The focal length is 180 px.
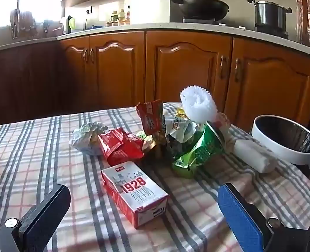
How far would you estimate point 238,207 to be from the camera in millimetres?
81

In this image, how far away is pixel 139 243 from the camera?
16.2 centimetres

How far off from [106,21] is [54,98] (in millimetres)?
929

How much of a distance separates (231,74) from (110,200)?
2.513 ft

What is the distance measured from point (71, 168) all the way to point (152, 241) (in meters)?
0.175

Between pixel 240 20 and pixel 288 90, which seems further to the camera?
pixel 240 20

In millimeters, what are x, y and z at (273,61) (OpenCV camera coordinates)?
(533, -289, 640)

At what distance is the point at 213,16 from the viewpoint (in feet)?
2.894

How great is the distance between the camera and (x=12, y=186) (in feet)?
0.671

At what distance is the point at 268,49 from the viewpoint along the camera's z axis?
2.059 feet

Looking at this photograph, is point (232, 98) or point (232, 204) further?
point (232, 98)

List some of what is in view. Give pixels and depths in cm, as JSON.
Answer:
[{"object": "lidded steel pot", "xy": [269, 13], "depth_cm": 69.5}, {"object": "red carton", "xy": [135, 192], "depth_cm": 19.9}, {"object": "black wok", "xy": [202, 7], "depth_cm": 84.0}, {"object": "pale countertop", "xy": [122, 29], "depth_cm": 93.8}]

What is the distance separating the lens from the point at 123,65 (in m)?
1.041

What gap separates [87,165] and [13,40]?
1759 millimetres

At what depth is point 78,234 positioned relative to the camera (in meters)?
0.160

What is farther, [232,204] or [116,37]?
[116,37]

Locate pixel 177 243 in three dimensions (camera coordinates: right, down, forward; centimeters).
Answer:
(2.7, 12.5, 16.3)

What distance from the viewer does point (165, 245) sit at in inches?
6.34
